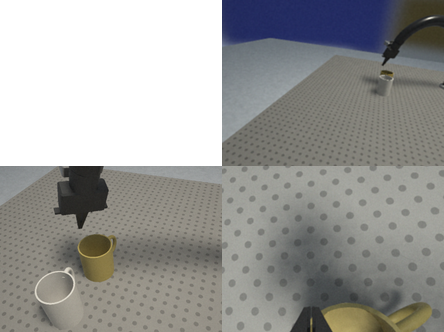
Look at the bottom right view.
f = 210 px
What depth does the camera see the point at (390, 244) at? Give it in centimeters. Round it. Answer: about 26 centimeters
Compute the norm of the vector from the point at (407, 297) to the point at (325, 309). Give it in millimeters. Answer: about 123 millimeters
